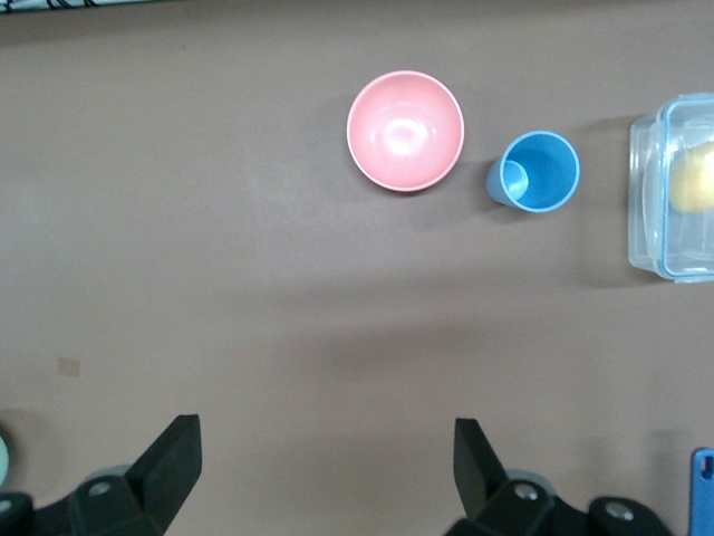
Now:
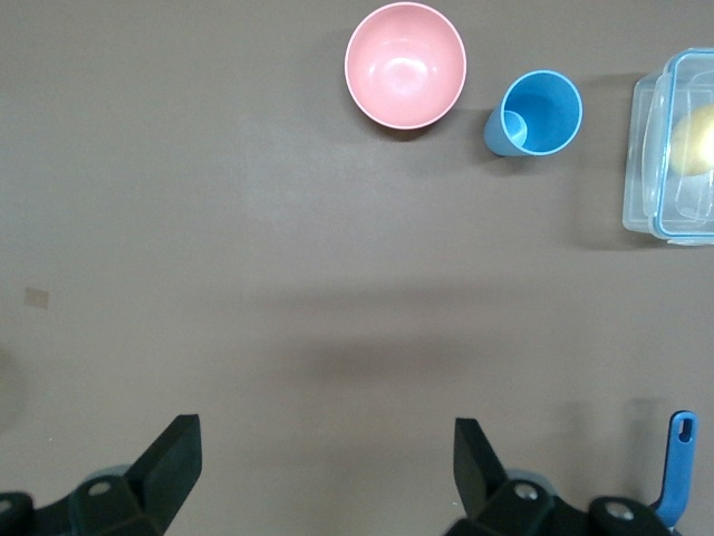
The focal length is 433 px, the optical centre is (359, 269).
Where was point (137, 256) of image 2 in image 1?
[160, 321]
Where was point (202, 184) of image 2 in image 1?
[218, 250]
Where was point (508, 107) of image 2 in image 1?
[508, 161]
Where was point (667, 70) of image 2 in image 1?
[660, 118]
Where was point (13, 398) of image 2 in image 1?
[51, 462]
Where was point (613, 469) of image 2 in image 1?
hidden
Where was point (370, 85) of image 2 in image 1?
[373, 148]
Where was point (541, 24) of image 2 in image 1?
[534, 76]
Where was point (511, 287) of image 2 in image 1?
[522, 330]
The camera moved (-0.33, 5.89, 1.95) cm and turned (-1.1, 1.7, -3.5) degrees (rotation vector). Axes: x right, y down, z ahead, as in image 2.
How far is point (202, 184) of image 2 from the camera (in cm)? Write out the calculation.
Same point in image 1: (218, 250)
Lens distortion: small
Without the rotation = (218, 250) rotated by (1.1, -1.7, 3.5) degrees = (205, 232)
Disparity in y = 232 - 184 = 48 px
Pixels from centre = 232 - 269 = -37 px
Depth = (focal length × move down - pixels from centre × move ahead) / disparity = (433 × 5.89 - (-37) × 1.95) / 48 = (2550.37 - (-72.15)) / 48 = 2622.52 / 48 = 54.6 cm
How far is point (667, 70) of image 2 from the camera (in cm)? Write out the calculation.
Same point in image 1: (660, 118)
Lens distortion: small
Without the rotation = (660, 118) rotated by (1.1, -1.7, 3.5) degrees = (652, 130)
Disparity in y = 130 - 70 = 60 px
Pixels from centre = 130 - 269 = -139 px
Depth = (focal length × move down - pixels from centre × move ahead) / disparity = (433 × 5.89 - (-139) × 1.95) / 60 = (2550.37 - (-271.05)) / 60 = 2821.42 / 60 = 47.0 cm
